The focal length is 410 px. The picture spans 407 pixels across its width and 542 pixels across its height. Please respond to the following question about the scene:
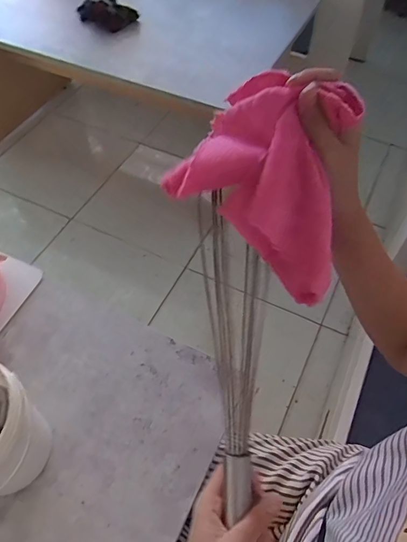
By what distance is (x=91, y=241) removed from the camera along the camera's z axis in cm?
128.8

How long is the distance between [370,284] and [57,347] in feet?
1.282

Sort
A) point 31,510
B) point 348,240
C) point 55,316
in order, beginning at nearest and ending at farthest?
point 348,240 → point 31,510 → point 55,316

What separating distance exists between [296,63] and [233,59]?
530 millimetres

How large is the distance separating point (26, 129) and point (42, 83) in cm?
28.4

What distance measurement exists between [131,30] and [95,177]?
3.035ft

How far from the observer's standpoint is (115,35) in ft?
3.218

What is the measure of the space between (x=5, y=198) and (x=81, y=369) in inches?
40.16

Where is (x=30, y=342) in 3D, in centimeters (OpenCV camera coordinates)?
(-22.8, 9.4, 54.5)

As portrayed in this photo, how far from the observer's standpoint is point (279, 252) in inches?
13.27

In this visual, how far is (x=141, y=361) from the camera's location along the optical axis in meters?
0.532

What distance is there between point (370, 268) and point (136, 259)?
92.7 cm

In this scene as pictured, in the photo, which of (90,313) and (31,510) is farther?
(90,313)

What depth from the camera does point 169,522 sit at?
0.431 m

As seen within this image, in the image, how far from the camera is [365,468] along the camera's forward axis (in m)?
0.369

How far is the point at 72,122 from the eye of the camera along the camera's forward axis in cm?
161.1

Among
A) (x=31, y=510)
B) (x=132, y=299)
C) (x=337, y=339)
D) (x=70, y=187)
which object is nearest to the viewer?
(x=31, y=510)

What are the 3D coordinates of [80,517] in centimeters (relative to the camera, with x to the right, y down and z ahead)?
(-13.0, 26.1, 43.8)

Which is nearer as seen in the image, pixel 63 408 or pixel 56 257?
pixel 63 408

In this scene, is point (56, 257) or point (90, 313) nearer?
point (90, 313)

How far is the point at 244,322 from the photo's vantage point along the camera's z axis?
1.203 ft

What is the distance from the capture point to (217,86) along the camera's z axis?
0.910 m

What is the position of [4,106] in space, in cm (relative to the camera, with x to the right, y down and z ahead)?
(-71.1, -59.0, 148.0)
